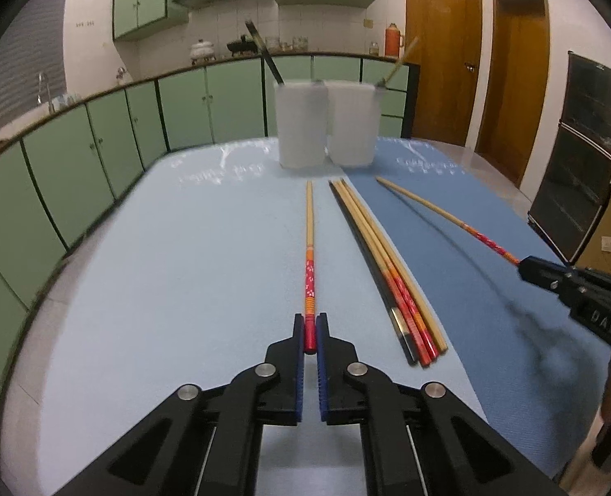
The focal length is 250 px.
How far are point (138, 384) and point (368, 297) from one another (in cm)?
17.5

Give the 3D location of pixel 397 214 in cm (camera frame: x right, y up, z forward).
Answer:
(10.1, 3.7, 26.1)

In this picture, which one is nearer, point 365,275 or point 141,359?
point 141,359

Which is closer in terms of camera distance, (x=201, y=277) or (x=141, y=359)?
(x=141, y=359)

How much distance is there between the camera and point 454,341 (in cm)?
14.5

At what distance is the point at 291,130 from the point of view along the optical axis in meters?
0.31

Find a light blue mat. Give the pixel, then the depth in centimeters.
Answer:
(187, 243), 22.4 centimeters

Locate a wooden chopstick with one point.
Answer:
(310,239)

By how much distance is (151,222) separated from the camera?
25.5 cm

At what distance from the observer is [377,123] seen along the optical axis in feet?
1.05

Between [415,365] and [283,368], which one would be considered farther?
[415,365]

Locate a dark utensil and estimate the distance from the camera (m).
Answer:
(264,53), 0.223 m

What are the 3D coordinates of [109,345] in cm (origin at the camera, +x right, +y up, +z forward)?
(-15.1, -7.3, 13.8)

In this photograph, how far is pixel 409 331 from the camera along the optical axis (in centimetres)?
15.0

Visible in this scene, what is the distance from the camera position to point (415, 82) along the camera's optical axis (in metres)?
1.52

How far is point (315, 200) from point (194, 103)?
2.04 metres

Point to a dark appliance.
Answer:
(580, 153)

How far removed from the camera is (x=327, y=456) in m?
0.10

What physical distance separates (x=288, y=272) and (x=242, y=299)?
0.139ft

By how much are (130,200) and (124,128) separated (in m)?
1.61

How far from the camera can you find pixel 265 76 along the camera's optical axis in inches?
61.94
